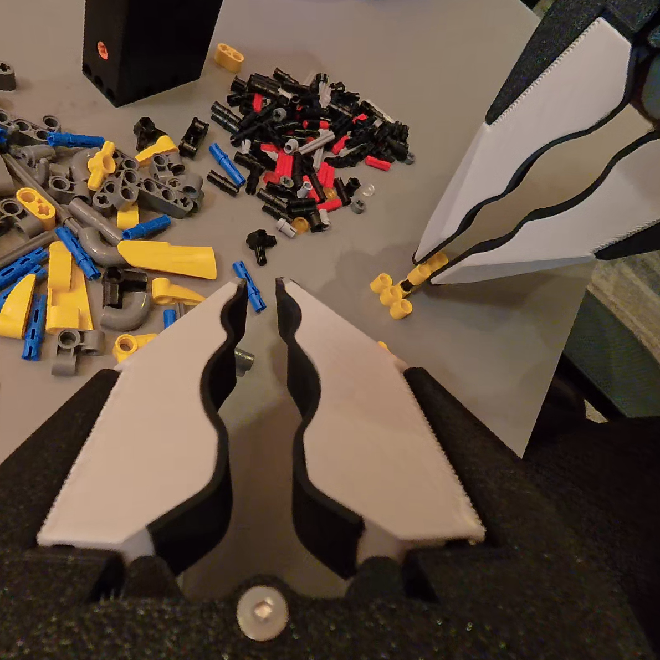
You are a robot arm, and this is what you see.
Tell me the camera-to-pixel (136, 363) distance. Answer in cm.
9.1
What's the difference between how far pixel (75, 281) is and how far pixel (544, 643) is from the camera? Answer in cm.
9.2
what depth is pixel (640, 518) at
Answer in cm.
22.2
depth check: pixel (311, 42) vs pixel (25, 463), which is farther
pixel (311, 42)
